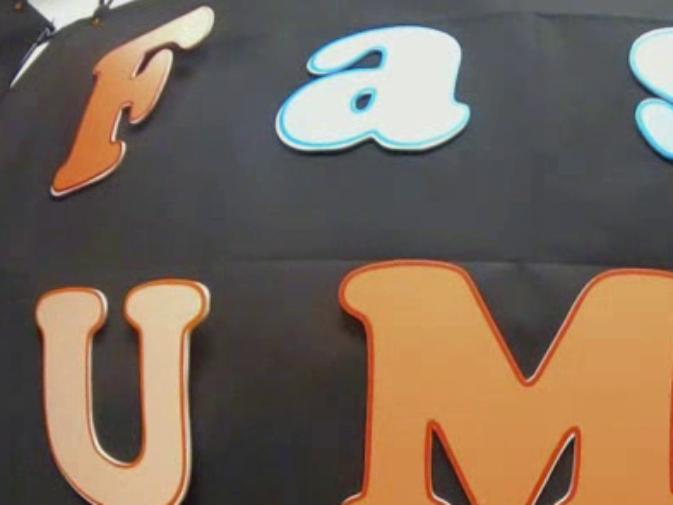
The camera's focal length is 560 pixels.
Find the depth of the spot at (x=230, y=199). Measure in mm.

602 mm

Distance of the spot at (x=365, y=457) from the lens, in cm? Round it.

49 cm

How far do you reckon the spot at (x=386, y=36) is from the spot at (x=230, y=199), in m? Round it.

0.27 m

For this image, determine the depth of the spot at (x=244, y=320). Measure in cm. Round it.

56 cm

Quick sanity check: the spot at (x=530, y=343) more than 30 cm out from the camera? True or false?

True

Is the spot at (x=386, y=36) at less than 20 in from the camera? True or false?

False

